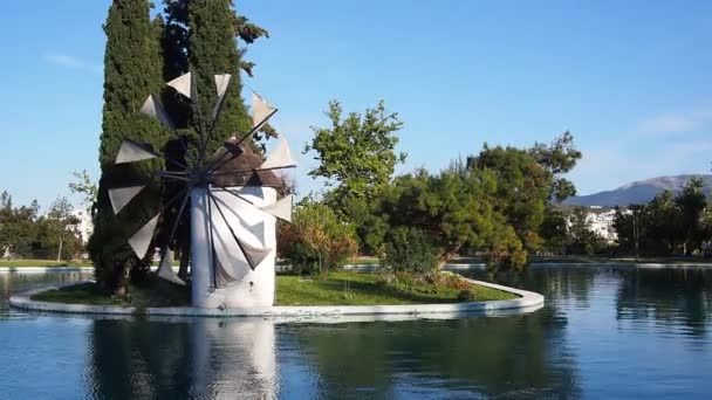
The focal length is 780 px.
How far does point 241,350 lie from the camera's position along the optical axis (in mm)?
15938

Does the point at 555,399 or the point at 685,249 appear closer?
the point at 555,399

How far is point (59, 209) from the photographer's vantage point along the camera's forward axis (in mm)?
65875

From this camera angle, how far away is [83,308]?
2333 cm

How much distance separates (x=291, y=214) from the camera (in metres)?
22.1

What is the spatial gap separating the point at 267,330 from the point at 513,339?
19.9ft

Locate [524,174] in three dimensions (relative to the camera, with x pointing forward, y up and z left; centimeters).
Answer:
(3644, 118, -789)

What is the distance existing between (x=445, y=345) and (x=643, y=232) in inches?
2257

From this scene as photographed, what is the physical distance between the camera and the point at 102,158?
2469 cm

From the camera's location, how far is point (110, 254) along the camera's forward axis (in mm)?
23688

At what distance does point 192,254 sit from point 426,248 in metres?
8.29

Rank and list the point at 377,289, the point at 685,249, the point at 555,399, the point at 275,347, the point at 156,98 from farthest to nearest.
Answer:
the point at 685,249
the point at 377,289
the point at 156,98
the point at 275,347
the point at 555,399

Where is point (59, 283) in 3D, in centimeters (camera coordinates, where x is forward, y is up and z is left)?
(3434, -370, 1313)

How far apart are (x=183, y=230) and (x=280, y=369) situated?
50.7ft

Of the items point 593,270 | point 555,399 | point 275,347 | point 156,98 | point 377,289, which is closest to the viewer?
point 555,399

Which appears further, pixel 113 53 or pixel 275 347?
pixel 113 53

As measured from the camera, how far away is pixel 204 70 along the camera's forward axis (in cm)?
2781

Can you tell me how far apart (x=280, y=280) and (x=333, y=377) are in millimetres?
16255

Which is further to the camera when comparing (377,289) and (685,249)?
(685,249)

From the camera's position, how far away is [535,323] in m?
21.1

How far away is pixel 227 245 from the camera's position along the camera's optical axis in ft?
73.6

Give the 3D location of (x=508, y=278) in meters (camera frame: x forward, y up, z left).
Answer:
(43.56, -4.44, -8.57)

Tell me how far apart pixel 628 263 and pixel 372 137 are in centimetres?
2294
